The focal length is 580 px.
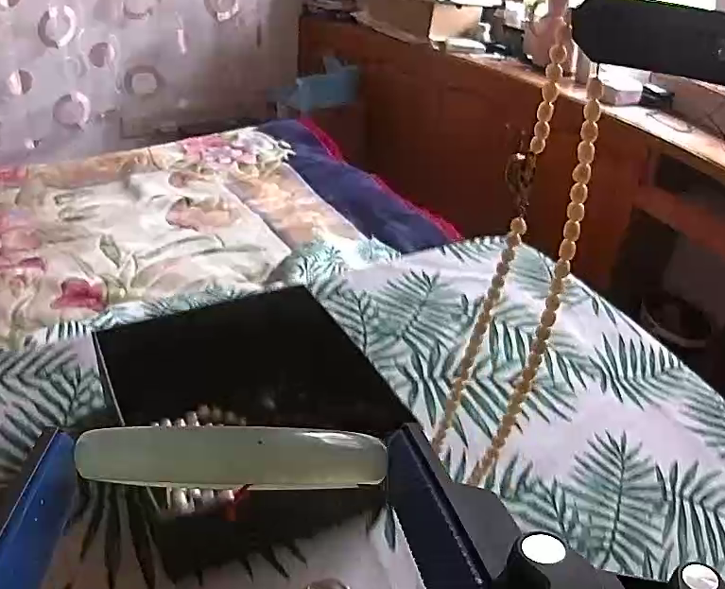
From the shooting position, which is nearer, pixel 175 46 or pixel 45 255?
pixel 45 255

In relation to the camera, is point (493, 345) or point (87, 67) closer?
point (493, 345)

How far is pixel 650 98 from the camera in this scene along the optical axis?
56.67 inches

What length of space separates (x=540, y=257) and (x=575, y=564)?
484 mm

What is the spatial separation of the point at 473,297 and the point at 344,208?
2.597 feet

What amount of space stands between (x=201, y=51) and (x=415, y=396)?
77.82 inches

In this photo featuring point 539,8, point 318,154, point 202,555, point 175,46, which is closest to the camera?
point 202,555

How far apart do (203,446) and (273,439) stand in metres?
0.013

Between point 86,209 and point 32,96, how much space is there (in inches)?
37.78

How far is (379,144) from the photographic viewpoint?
6.554 ft

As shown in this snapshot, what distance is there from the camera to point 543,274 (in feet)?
1.664

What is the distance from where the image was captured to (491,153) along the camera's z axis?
64.36 inches

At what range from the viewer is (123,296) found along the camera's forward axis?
858 millimetres

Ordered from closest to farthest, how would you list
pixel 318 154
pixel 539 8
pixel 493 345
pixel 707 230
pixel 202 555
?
pixel 202 555, pixel 493 345, pixel 707 230, pixel 318 154, pixel 539 8

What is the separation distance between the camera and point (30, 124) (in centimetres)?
174.1

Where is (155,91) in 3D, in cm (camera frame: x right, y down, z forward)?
(-74.0, -75.8, 195.7)

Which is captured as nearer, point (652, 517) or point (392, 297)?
point (652, 517)

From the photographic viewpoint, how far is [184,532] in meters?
0.213

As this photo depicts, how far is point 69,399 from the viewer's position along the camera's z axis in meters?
0.312

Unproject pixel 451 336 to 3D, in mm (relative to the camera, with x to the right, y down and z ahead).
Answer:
(65, 30, 419)

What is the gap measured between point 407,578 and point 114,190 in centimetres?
113.8

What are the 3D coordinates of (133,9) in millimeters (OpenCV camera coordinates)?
(-761, -1013, 1757)

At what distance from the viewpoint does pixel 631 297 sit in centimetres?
157.1
